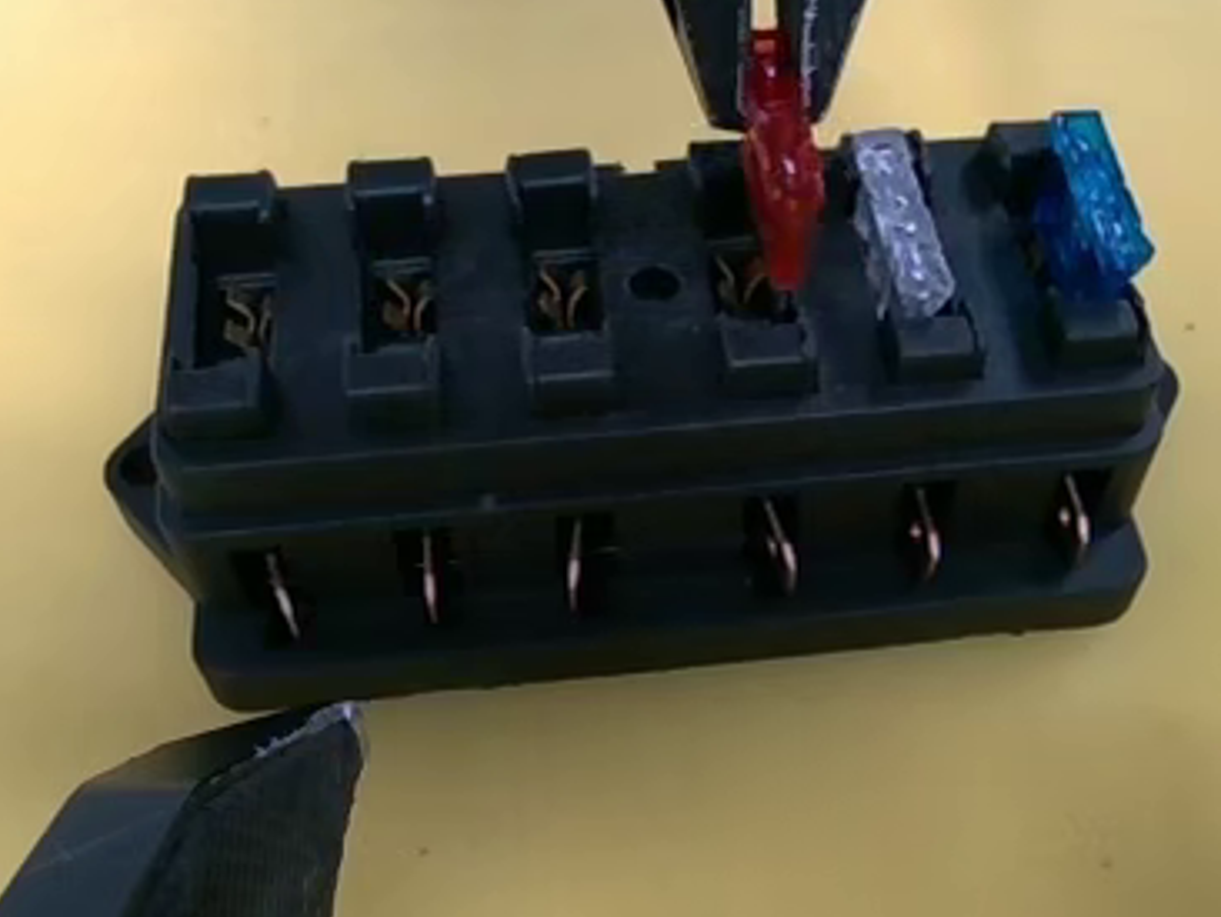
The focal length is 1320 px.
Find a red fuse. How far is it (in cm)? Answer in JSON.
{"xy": [782, 171], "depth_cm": 11.6}
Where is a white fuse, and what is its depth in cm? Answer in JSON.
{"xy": [889, 225], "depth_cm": 12.3}
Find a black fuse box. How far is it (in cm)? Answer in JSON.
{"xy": [638, 435], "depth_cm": 11.6}
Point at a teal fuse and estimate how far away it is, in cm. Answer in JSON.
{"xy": [1085, 205], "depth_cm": 11.9}
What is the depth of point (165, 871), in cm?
6.8
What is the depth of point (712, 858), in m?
0.126
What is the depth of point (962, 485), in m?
0.124
